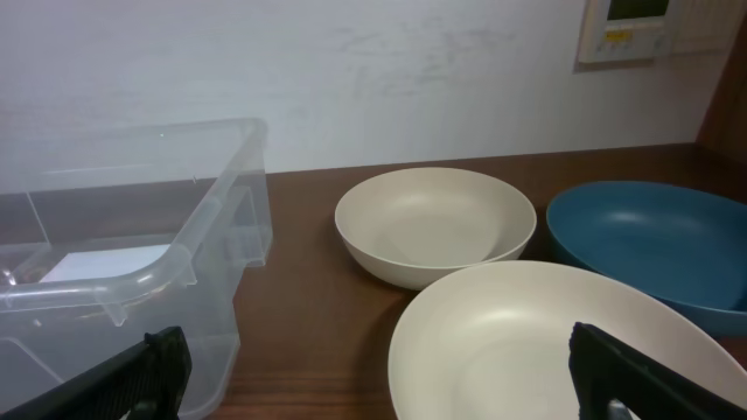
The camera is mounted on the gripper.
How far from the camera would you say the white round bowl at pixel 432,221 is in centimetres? 45.7 cm
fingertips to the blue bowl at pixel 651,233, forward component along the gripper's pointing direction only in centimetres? 28.6 cm
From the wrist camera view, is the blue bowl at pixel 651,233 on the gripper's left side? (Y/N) N
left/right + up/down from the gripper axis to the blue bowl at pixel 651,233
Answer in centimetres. right 30.1 cm; down 12.1 cm
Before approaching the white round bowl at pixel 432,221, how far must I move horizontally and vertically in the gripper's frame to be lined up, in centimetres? right 7.3 cm; down 13.2 cm
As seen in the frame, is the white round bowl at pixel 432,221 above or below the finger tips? above
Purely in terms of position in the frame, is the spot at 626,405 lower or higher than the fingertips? lower
